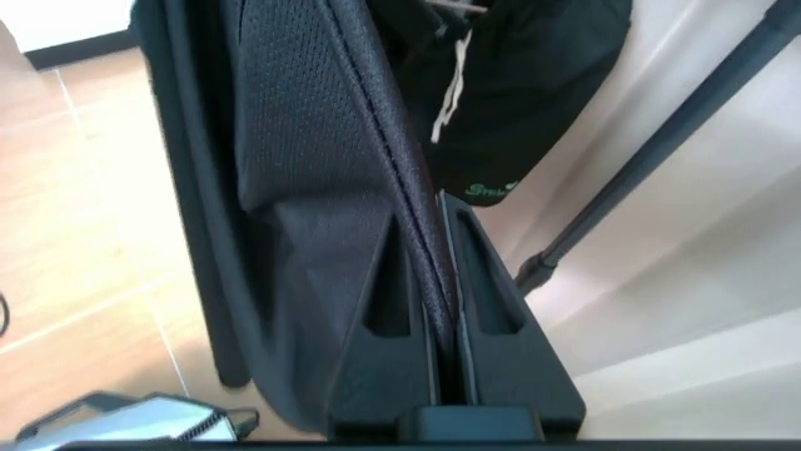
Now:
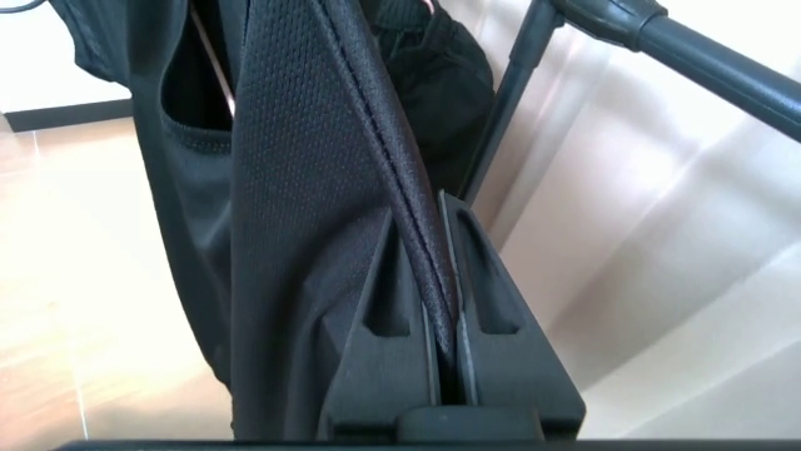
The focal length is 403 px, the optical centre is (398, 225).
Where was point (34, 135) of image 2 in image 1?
[57, 73]
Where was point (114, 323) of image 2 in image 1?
[180, 267]
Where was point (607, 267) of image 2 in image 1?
[734, 219]
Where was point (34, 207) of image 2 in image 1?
[77, 153]
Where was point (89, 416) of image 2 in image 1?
[177, 355]
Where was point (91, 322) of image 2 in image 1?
[159, 267]
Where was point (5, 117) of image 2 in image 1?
[26, 55]
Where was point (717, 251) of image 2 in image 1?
out of view
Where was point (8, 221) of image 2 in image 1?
[56, 169]
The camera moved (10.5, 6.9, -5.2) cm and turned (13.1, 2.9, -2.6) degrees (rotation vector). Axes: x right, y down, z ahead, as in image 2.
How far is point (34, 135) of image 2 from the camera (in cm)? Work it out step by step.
Same point in image 1: (57, 73)
Lens distortion: too large to triangulate
Estimated depth ≈ 146.4 cm
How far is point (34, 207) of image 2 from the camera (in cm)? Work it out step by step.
Same point in image 1: (77, 153)
Lens distortion: too large to triangulate
Estimated depth ≈ 128.7 cm
